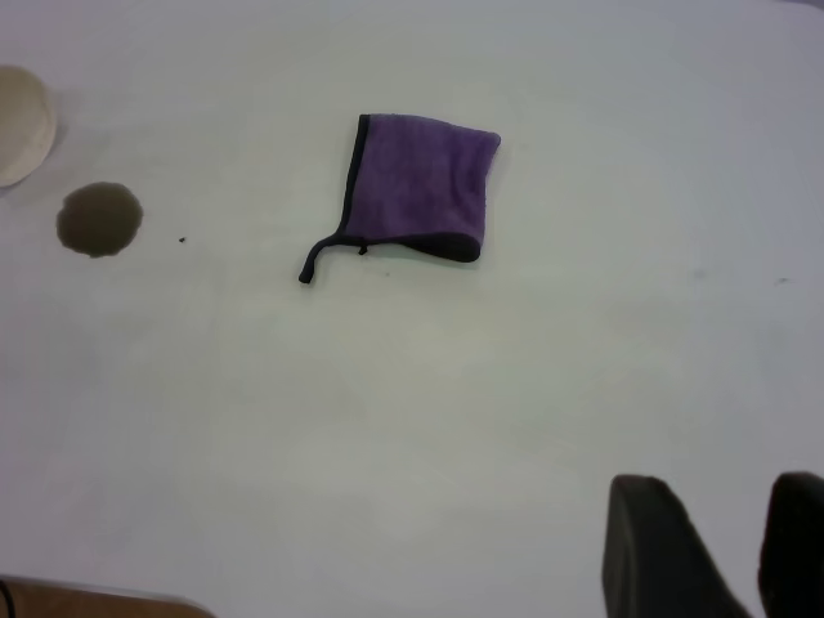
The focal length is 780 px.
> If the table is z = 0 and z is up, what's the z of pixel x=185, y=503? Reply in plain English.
Its height is 0 mm.
